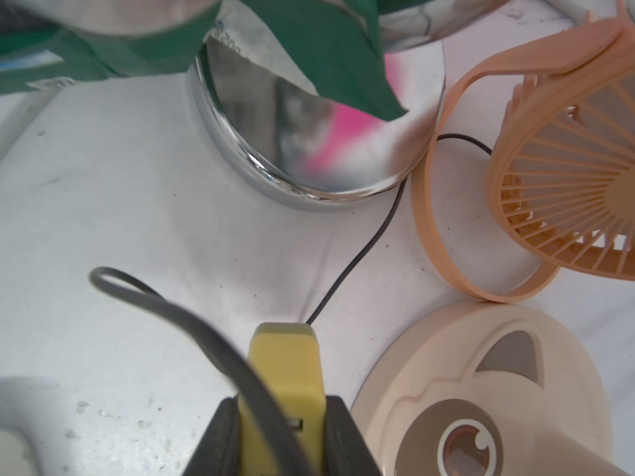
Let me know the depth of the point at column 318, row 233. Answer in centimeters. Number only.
18.0
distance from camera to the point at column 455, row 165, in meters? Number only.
0.220
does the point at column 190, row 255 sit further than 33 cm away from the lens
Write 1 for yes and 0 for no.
0
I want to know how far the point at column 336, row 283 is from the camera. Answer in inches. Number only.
7.2
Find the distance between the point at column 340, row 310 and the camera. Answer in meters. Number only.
0.185
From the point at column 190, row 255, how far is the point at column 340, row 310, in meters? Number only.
0.094
